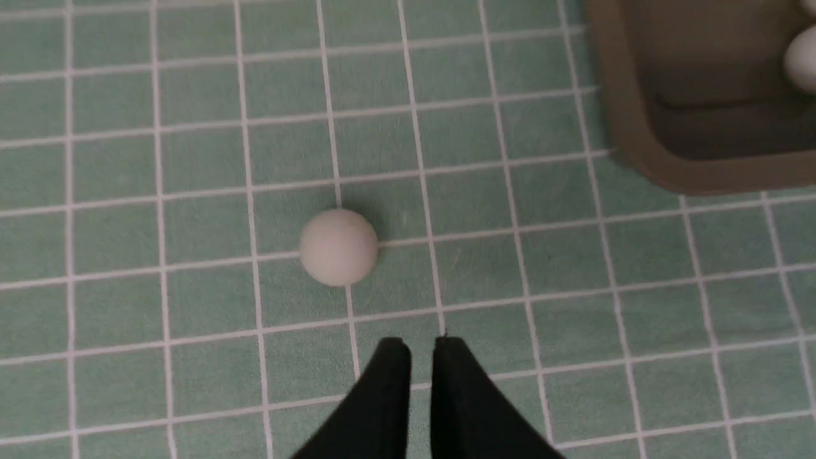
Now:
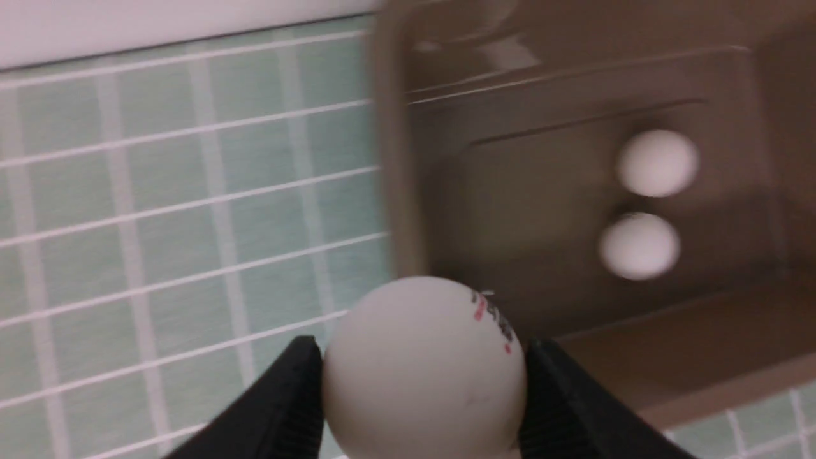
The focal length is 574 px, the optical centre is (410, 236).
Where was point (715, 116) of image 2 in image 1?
out of view
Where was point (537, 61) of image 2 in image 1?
out of view
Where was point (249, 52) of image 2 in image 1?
out of view
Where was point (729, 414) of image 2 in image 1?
out of view
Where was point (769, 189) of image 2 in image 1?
out of view
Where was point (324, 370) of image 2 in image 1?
on the gripper
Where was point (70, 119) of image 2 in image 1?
out of view
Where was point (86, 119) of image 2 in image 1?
out of view
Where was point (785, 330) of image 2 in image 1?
out of view
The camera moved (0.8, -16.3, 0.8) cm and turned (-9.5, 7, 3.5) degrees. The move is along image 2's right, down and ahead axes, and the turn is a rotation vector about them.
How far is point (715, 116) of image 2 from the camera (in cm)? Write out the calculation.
Same point in image 1: out of view, so can't triangulate
Estimated depth ≈ 36.5 cm
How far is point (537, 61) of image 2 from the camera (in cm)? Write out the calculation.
Same point in image 1: out of view, so can't triangulate
Estimated depth ≈ 33.6 cm
